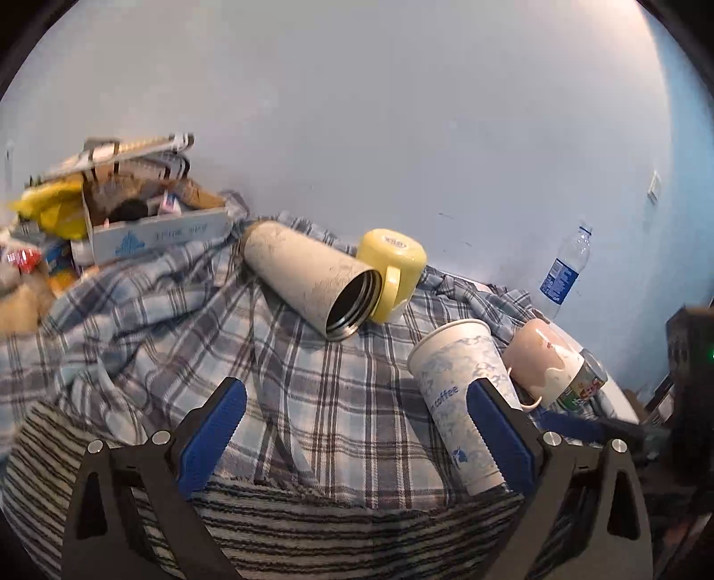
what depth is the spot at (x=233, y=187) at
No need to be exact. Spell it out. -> forty-three centimetres
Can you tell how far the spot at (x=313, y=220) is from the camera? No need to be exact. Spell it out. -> forty-eight centimetres
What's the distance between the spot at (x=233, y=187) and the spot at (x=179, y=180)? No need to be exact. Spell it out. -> sixteen centimetres
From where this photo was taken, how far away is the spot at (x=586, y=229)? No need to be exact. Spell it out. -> thirty-nine centimetres
